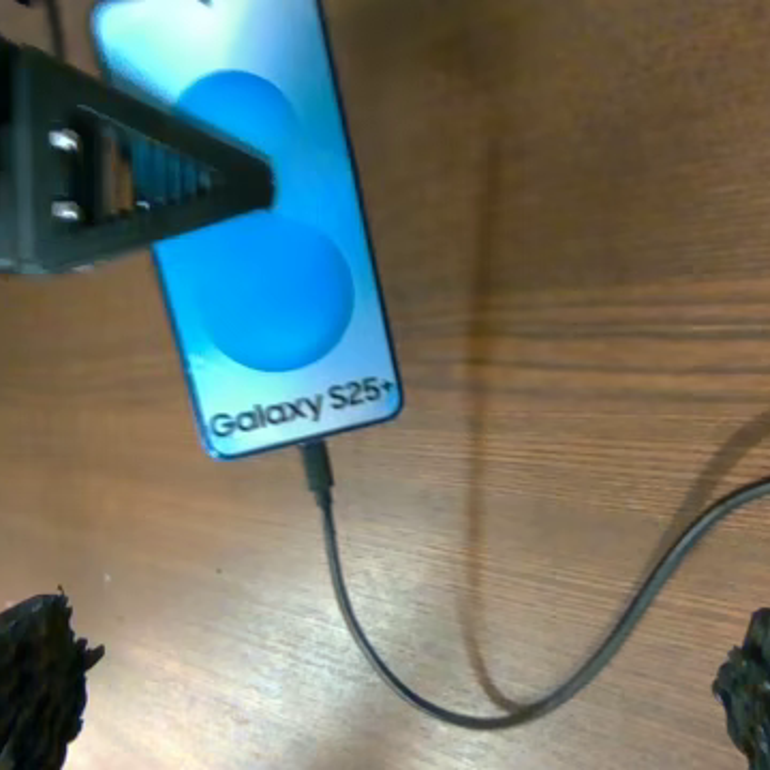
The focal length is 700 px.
How far left/right must the TCP travel to sit in line with the phone in m?
0.051 m left.
Along the gripper frame's vertical axis, how far is the phone from where the gripper points in m?
0.004 m up in the wrist view.
the depth at the phone in m?
0.244 m.
